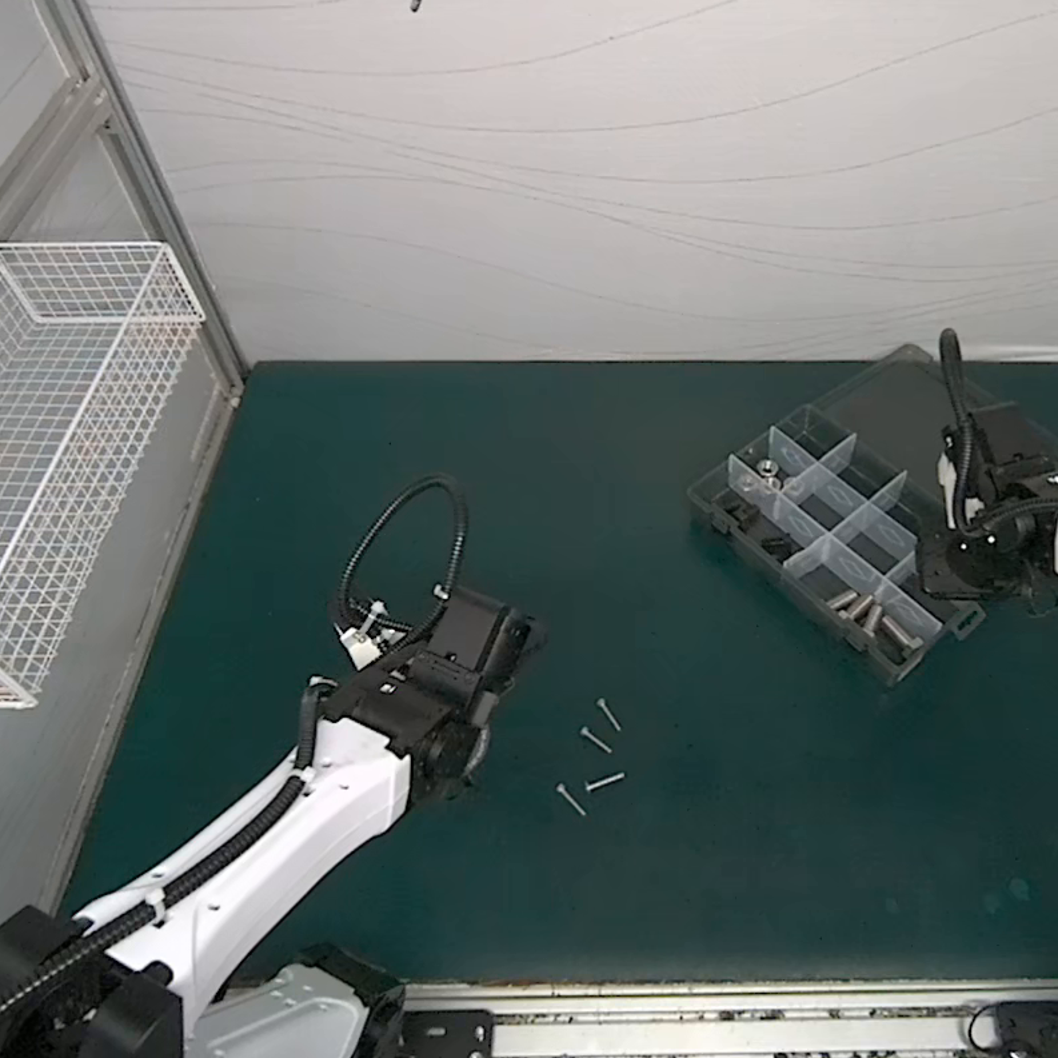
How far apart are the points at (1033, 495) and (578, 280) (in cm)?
66.5
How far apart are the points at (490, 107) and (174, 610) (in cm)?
62.0
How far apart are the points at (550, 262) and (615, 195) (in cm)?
11.9
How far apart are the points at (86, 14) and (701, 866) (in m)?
0.97
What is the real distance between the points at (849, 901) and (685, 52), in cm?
79.5
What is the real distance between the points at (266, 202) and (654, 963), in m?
0.87
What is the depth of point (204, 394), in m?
1.24
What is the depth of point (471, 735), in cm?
63.9
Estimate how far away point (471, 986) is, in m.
0.79
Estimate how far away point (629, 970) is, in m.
0.80
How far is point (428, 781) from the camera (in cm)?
60.7
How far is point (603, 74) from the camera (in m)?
0.97
